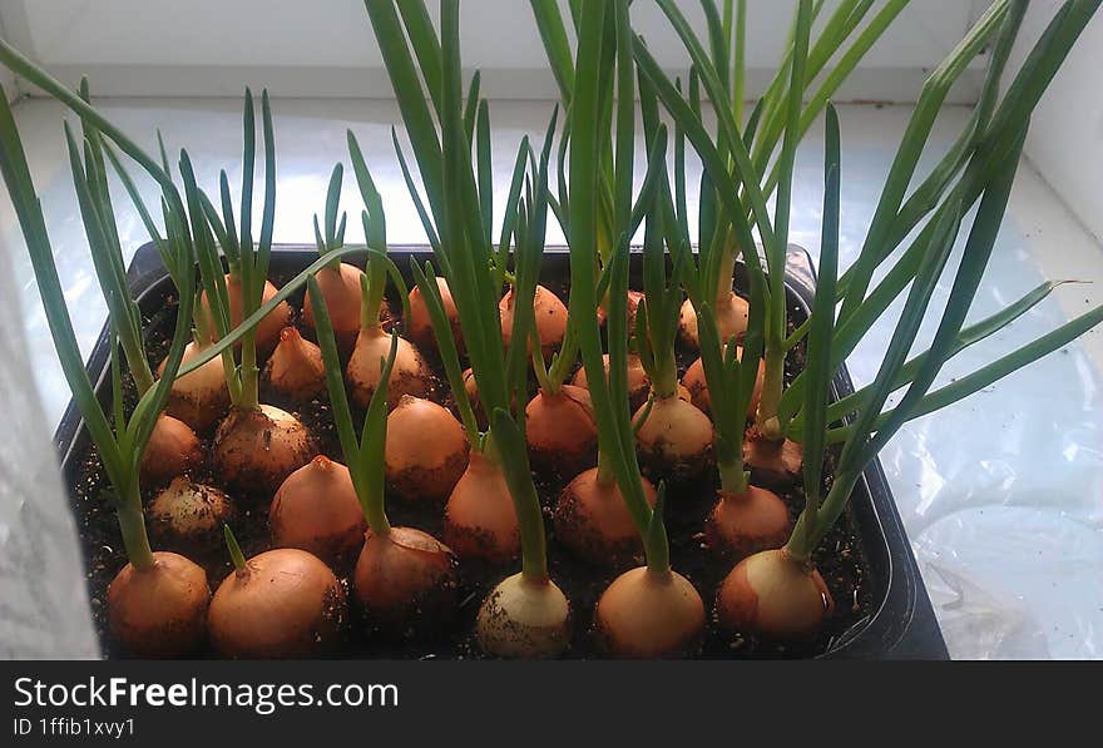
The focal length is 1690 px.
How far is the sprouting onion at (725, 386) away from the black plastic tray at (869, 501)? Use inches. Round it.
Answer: 4 inches
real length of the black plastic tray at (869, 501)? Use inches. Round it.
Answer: 16 inches
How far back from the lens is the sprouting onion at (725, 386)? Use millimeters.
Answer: 776 millimeters
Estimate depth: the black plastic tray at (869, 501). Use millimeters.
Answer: 821 millimeters
